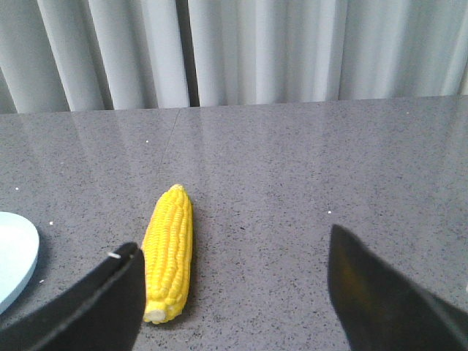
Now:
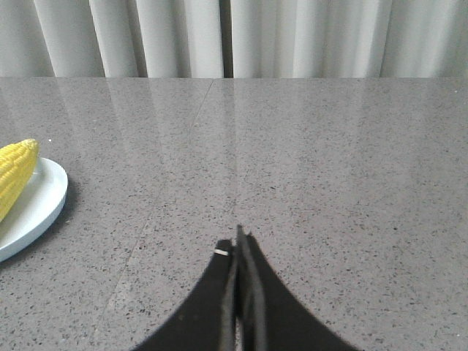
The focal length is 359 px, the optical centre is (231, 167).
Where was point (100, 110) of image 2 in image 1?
[67, 151]
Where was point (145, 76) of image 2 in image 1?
[111, 108]
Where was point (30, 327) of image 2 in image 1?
out of view
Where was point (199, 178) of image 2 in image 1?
hidden
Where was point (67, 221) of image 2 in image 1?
[41, 281]
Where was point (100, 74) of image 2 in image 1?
[64, 108]
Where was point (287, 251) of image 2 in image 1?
[258, 297]
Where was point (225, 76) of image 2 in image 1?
[191, 105]
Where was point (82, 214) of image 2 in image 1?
[55, 272]
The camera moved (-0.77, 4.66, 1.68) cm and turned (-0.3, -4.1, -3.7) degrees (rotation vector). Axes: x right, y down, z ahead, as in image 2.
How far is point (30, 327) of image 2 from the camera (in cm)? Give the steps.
In image 1: out of view, so can't triangulate
Depth ~ 26.3 cm
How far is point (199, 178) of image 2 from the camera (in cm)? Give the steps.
In image 1: hidden, so can't triangulate
Depth ~ 41.5 cm
